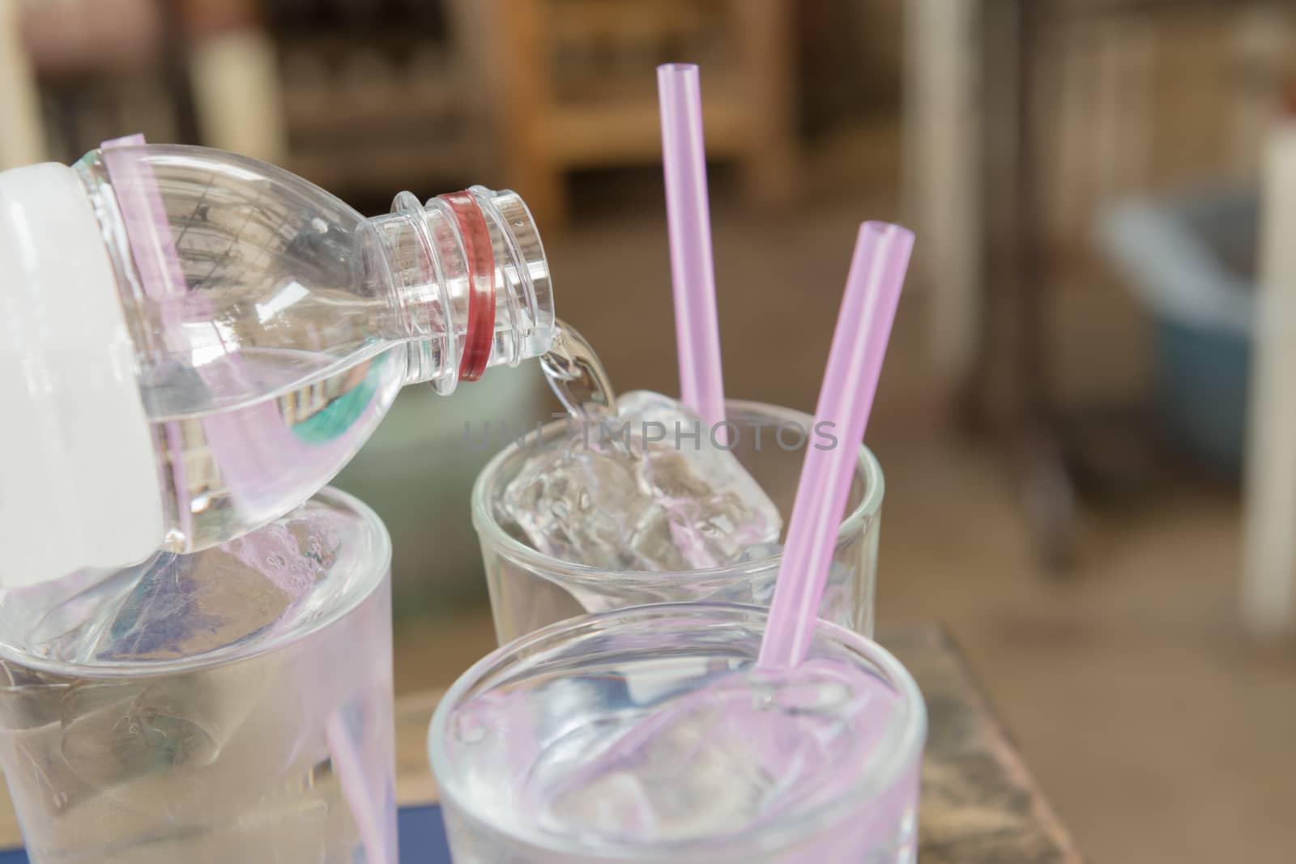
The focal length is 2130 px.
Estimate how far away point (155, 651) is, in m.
0.328
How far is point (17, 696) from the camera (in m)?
0.330
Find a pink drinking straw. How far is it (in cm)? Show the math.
Location: (850, 432)
Endpoints: (781, 669), (889, 226)
Apparent size = sqrt((889 - 781)^2 + (669 - 226)^2) = 456 px
True size: about 6.6 cm
Distance = focal length * true size / apparent size = 2130 * 6.6 / 456 = 30.8 cm
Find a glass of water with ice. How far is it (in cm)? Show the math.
Location: (662, 513)
Endpoints: (476, 525), (880, 505)
Apparent size = sqrt((880 - 476)^2 + (525 - 505)^2) = 404 px
True size: about 7.1 cm
Distance = focal length * true size / apparent size = 2130 * 7.1 / 404 = 37.4 cm
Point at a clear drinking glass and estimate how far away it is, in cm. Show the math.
Location: (742, 582)
Endpoints: (485, 563), (878, 512)
Apparent size = sqrt((878 - 485)^2 + (563 - 512)^2) = 396 px
True size: about 6.6 cm
Distance = focal length * true size / apparent size = 2130 * 6.6 / 396 = 35.5 cm
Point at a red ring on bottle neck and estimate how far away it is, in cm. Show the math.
Location: (476, 284)
Endpoints: (471, 194), (479, 376)
Apparent size = sqrt((479 - 471)^2 + (376 - 194)^2) = 182 px
True size: about 2.9 cm
Distance = focal length * true size / apparent size = 2130 * 2.9 / 182 = 33.9 cm
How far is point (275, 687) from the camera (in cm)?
32.8
